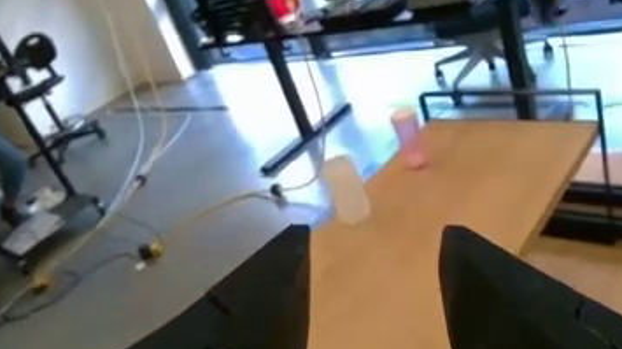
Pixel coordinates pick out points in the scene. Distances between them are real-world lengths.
Measure the straight-line distance from the spot at pixel (137,55) to the spot at pixel (409,74). Round it.
=> approx 2.7 m
Measure the straight-line distance from the spot at pixel (100,74) to the spot at pixel (381,128). Round it.
=> approx 2.9 m
Measure the straight-line distance from the spot at pixel (510,139) to the spot at pixel (316,178). Round it.
=> approx 2.4 m
Distance from camera: which is greater, the spot at pixel (137,55) or the spot at pixel (381,128)?
=> The spot at pixel (137,55) lies farther out.
Of the spot at pixel (100,74) and the spot at pixel (316,178), which has the smaller depth?
=> Pretty sure it's the spot at pixel (316,178).
Which one is deeper in the image, the spot at pixel (510,139) or the spot at pixel (591,23)?
=> The spot at pixel (591,23) is the more distant one.
From the camera, how far is the spot at pixel (409,74)? Round it.
=> I'd say 3.6 m.
